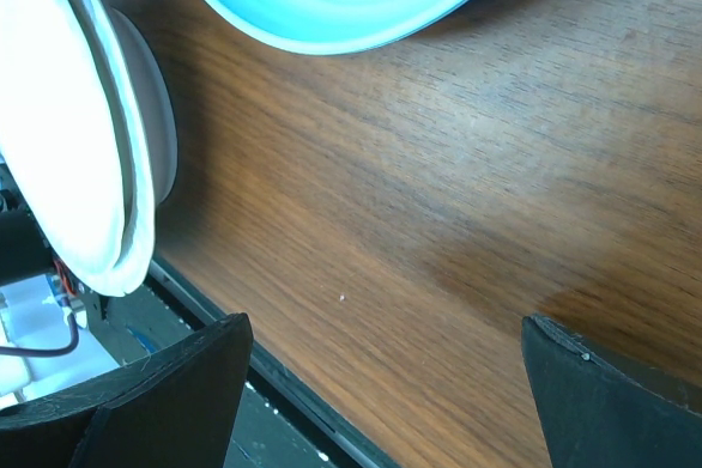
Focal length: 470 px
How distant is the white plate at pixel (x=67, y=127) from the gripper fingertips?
About 212 millimetres.

